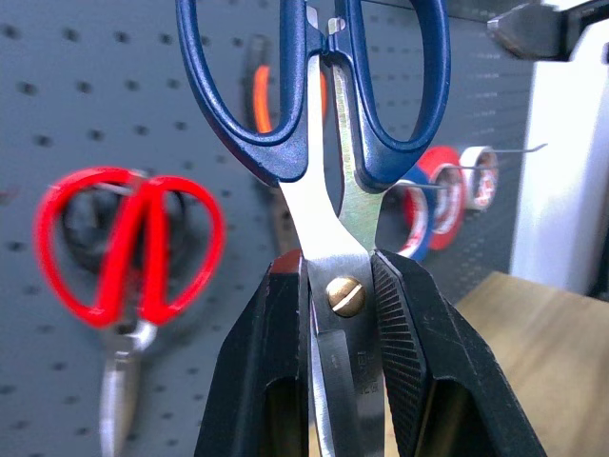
Q: Check if the spot at (489, 188) is closer to camera than the spot at (348, 85). True or false?
A: false
Q: Could you figure out which of the spot at (557, 368) and the spot at (321, 347) is farther away?
A: the spot at (557, 368)
Q: Give me the depth of the spot at (379, 398).
A: 3.8 inches
Q: please estimate depth for the spot at (478, 230)
A: 22.1 inches
Q: Guess how far the spot at (352, 218) is from the lens.
A: 3.9 inches
